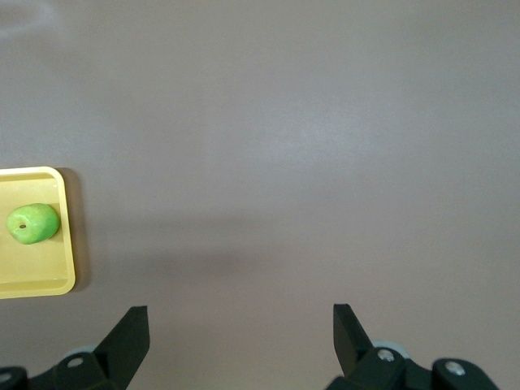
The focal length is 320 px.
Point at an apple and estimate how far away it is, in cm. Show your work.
Position in the image: (33, 223)
Endpoints: (27, 205), (39, 241)
Apparent span = √((39 − 27)² + (241 − 205)²) = 38 px
Actual span ≈ 7.3 cm
Distance from the camera = focal length × actual span / apparent span = 320 × 7.3 / 38 = 61.5 cm
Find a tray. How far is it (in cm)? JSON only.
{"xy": [33, 272], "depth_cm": 66.5}
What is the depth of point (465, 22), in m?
0.608
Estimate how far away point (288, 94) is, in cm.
62.8
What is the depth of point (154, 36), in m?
0.622
